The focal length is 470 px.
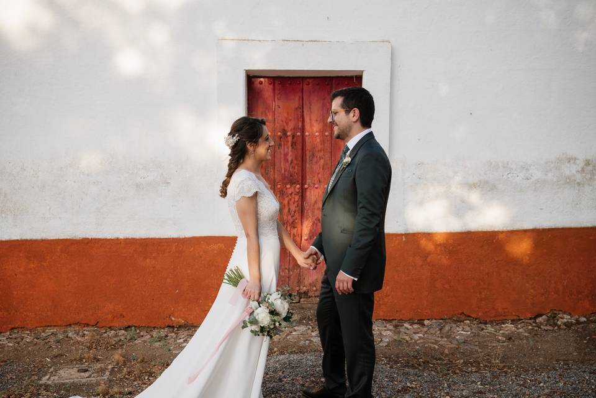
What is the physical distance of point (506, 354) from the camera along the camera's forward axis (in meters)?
4.38

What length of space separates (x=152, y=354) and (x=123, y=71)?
2.77m

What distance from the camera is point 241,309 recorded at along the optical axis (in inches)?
120

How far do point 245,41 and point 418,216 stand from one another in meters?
2.51

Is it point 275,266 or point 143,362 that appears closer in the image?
point 275,266

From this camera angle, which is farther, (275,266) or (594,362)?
(594,362)

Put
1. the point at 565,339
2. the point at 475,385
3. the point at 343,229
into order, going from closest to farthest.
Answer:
the point at 343,229 < the point at 475,385 < the point at 565,339

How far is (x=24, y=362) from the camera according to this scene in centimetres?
433

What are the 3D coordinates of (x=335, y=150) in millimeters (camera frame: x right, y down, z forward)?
(404, -524, 5105)

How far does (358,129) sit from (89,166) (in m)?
3.02

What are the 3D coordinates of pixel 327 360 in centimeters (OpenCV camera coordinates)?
(21, 116, 340)

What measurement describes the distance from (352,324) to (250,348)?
67 cm

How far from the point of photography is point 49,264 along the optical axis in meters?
4.83

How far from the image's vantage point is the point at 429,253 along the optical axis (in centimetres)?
497

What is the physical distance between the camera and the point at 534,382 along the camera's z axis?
149 inches

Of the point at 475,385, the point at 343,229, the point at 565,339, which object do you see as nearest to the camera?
the point at 343,229

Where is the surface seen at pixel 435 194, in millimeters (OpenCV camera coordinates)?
(1442, -42, 4977)

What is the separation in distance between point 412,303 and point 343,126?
2.60 metres

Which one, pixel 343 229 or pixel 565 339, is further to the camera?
pixel 565 339

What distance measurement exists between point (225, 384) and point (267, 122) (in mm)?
2901

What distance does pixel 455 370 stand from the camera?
404 centimetres

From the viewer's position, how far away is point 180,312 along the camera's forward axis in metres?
4.96

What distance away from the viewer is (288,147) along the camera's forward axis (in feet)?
16.8
